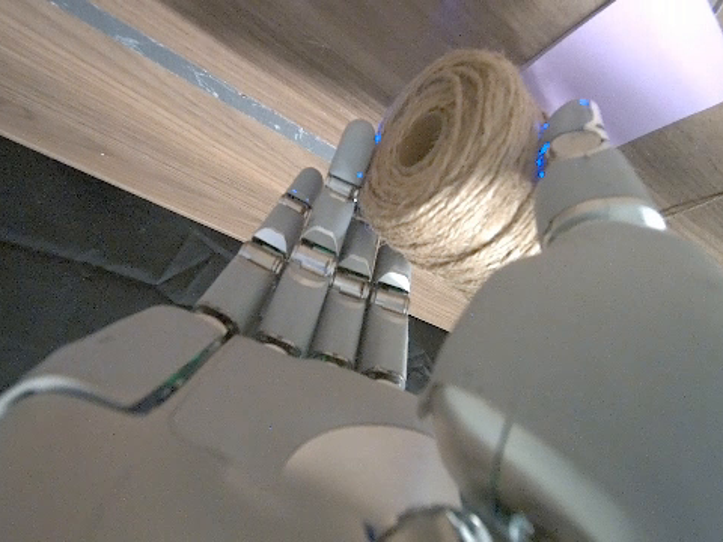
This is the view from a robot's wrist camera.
Seen from the camera, the surface at column 305, row 235 lies at a depth of 4.9 inches.
From where the picture was taken, the ball located at column 443, row 172 is about 3.8 inches away.
Depth comparison of the sticky note located at column 639, row 76 and the surface at column 110, row 45: the farther is the surface at column 110, row 45.
The depth of the surface at column 146, row 68 is 9.0 inches.
The depth of the surface at column 57, row 83 is 10.4 inches.
The depth at the surface at column 692, row 50 is 5.9 inches.
